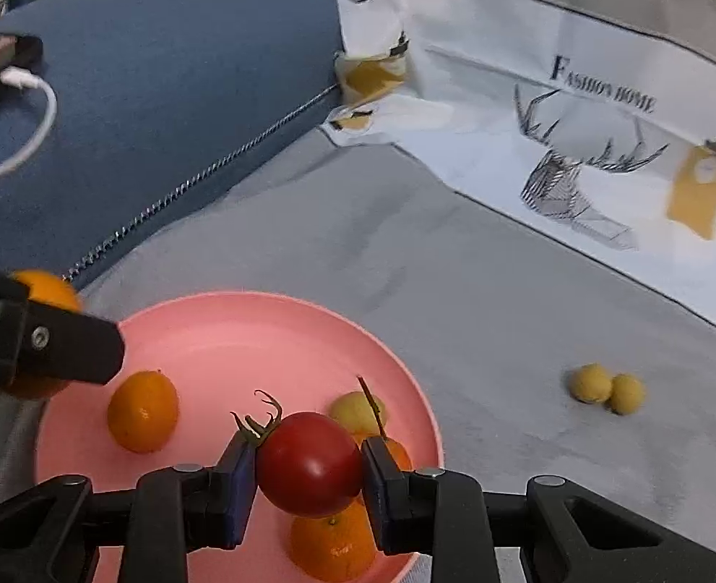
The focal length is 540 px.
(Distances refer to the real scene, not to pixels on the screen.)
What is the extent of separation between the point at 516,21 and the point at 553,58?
56mm

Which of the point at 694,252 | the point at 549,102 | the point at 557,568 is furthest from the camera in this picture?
the point at 549,102

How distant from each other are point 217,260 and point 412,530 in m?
0.28

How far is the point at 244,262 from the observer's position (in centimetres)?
35.1

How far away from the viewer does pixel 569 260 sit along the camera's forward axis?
1.418 feet

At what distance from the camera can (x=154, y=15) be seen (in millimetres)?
330

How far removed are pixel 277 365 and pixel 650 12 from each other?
0.50 meters

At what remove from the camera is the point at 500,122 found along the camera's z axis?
56.1 centimetres

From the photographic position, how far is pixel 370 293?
1.200ft

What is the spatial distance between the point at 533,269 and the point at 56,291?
0.36m

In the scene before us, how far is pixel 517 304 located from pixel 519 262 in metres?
0.05

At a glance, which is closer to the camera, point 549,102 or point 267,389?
point 267,389

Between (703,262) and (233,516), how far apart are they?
51.9cm

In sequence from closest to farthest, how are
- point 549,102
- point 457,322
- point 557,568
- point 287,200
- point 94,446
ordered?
point 557,568 < point 94,446 < point 457,322 < point 287,200 < point 549,102

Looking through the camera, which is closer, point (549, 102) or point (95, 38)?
point (95, 38)

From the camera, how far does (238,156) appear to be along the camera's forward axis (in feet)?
1.39

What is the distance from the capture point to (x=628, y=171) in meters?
0.52

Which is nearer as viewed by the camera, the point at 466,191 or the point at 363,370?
the point at 363,370

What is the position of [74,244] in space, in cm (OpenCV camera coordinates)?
(-16.5, -2.9, 28.6)

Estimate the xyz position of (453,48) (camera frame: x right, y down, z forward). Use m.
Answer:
(0.108, -0.267, 0.550)

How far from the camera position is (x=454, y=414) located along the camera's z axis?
0.31m

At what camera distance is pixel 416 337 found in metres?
0.35

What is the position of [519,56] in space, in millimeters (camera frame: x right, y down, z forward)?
(178, -254, 532)
